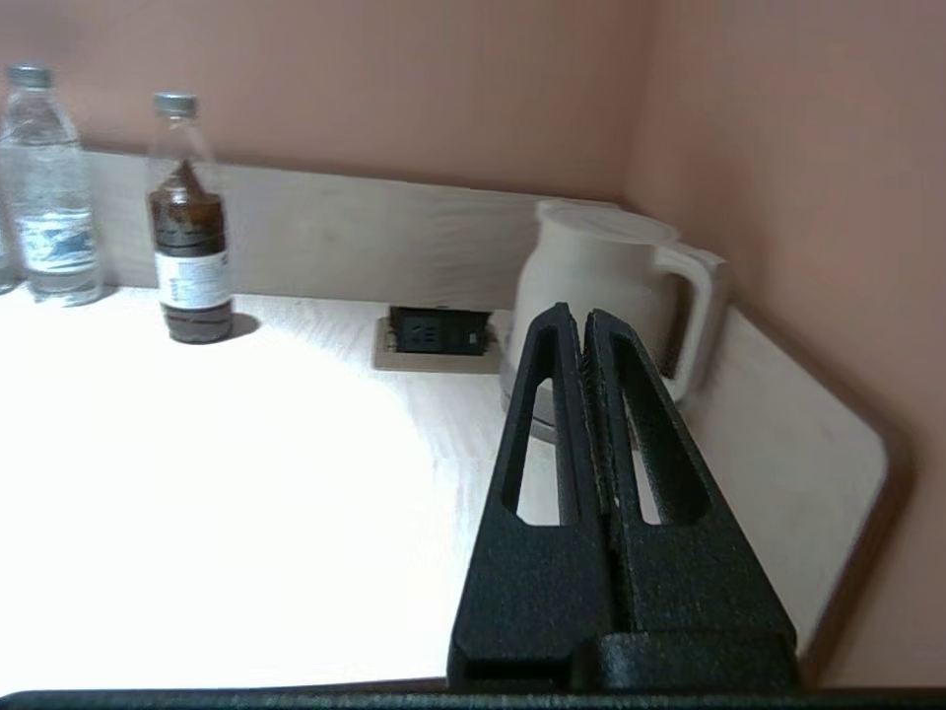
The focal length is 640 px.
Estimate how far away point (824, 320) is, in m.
0.413
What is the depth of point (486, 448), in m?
0.544
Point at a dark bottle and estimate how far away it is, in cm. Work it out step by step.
Pixel: (184, 203)
Endpoints: (172, 94), (201, 342)
Span in the image = sqrt((201 - 172)**2 + (342 - 94)**2) = 250 px
Physical span ~ 22.8 cm
Depth = focal length * physical span / span in the image = 640 * 22.8 / 250 = 58.4 cm
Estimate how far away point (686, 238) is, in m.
0.608
